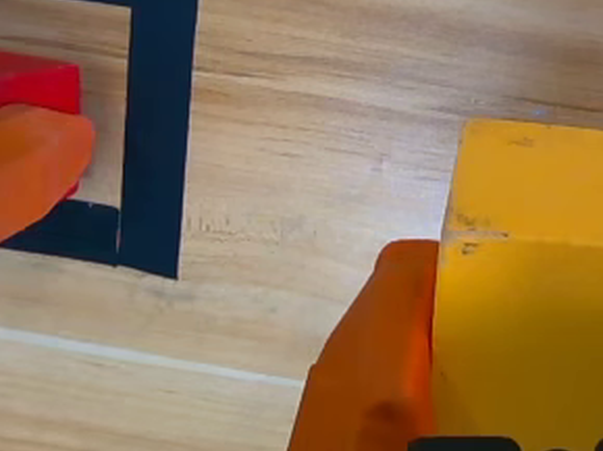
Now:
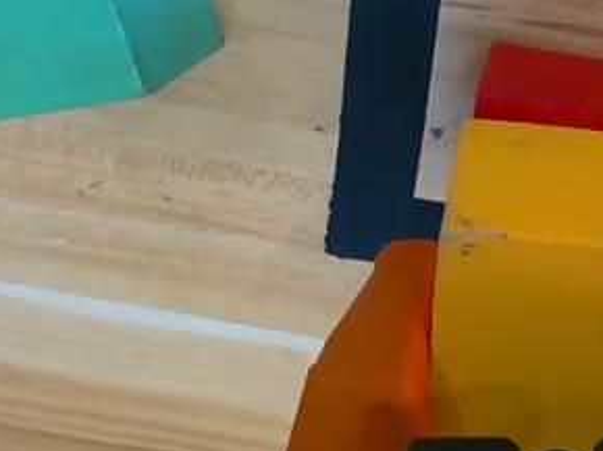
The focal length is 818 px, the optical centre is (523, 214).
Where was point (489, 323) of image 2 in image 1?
moved
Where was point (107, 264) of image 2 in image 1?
out of view
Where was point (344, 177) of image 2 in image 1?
out of view
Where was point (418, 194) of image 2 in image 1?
out of view
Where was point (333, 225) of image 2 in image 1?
out of view
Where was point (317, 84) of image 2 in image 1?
out of view
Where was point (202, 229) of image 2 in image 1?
out of view
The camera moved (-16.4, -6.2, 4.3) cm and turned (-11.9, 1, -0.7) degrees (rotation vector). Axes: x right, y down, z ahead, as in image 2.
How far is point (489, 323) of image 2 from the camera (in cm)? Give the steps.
Match in image 1: it moved, so can't triangulate
Depth by eye ≈ 12.0 cm
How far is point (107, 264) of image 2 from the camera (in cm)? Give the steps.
Match in image 1: out of view, so can't triangulate
Depth by eye ≈ 21.4 cm
